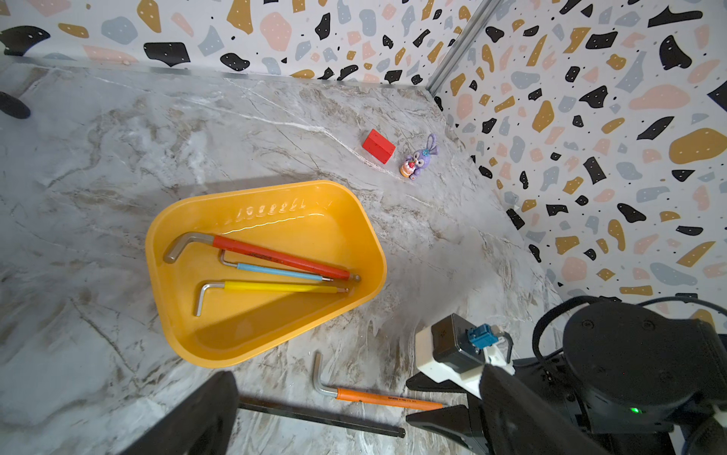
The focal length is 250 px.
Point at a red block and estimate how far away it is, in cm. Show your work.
Location: (377, 146)
Opposite edges: (367, 137), (391, 156)
Apparent size = √((391 - 367)² + (156 - 137)²) = 31 px
Real size ≈ 5.7 cm
Distance from the camera = focal length × real size / apparent size = 250 × 5.7 / 31 = 46.0 cm
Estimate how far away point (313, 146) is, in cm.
44.9
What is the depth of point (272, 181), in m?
0.386
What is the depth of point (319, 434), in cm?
28.2
